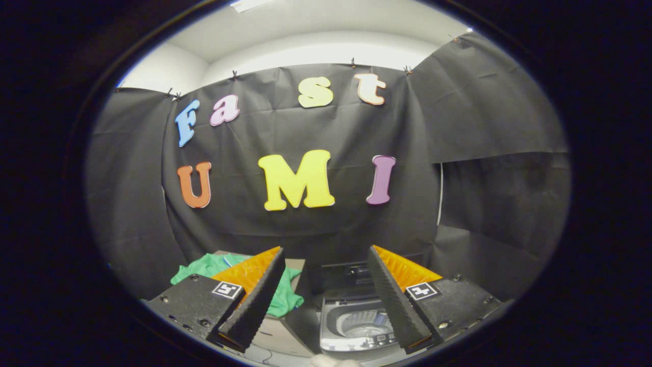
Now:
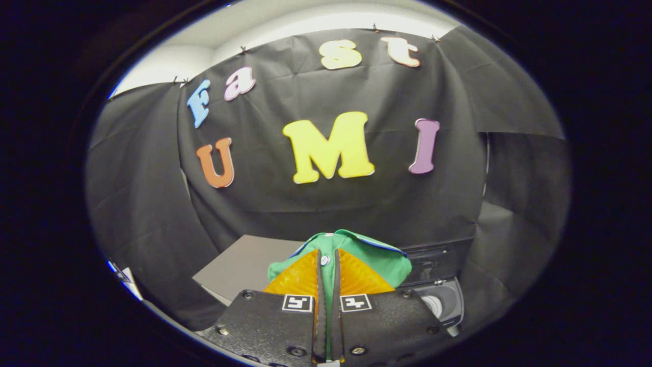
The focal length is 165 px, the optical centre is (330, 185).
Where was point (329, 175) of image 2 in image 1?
[295, 205]
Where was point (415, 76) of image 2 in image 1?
[378, 114]
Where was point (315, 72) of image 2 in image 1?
[292, 109]
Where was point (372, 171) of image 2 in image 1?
[332, 202]
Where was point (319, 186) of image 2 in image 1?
[286, 214]
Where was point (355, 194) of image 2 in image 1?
[318, 222]
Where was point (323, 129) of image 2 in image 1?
[292, 164]
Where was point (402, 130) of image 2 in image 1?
[361, 166]
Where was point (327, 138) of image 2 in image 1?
[295, 173]
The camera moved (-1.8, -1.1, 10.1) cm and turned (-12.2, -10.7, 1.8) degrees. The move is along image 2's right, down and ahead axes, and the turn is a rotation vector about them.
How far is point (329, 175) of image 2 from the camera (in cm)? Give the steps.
In image 1: (295, 205)
Lens distortion: small
With the camera's turn undone = (295, 205) rotated by (12.2, 10.7, -1.8) degrees = (327, 170)
Disparity in y = 170 − 175 = -5 px, too small to triangulate
Depth ≈ 71.0 cm
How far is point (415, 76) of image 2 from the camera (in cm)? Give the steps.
In image 1: (378, 114)
Lens distortion: too large to triangulate
Depth ≈ 51.1 cm
